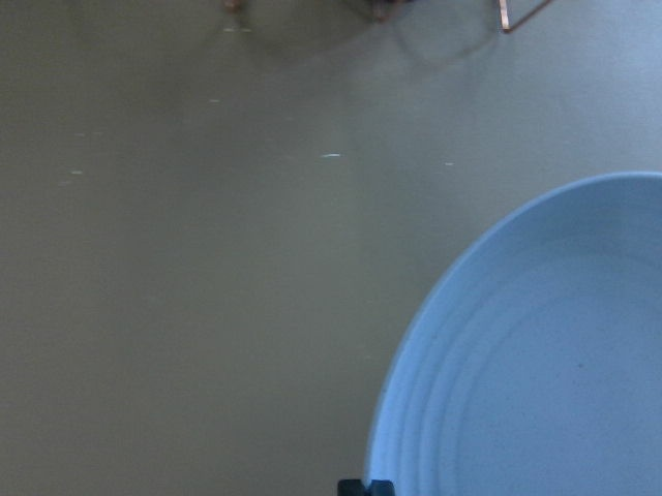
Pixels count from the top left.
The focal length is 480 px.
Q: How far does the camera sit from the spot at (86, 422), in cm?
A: Somewhere near 23.2 cm.
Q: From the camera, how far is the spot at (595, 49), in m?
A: Its depth is about 0.344 m.
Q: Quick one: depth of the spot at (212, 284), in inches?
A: Somewhere near 10.1 in.
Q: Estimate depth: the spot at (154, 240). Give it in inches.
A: Estimated at 9.8 in.
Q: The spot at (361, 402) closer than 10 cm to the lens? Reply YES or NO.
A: NO.
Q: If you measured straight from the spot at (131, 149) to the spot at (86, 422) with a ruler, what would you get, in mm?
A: The distance is about 138 mm.
